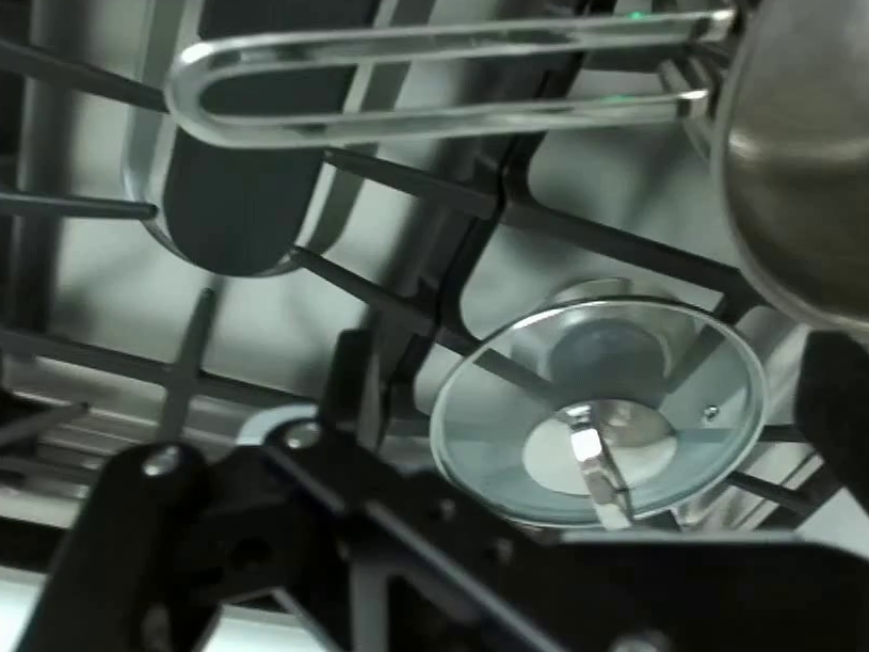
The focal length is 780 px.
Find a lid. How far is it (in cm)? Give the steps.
Location: (597, 424)
Edge pixels: (433, 411), (763, 411)
Span in pixels = 763 - 433 = 330 px
Actual span ≈ 17.0 cm
Distance = focal length · actual span / span in pixels = 780 · 17.0 / 330 = 40.2 cm
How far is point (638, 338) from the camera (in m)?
0.39
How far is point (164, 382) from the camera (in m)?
0.39
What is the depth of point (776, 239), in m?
0.26
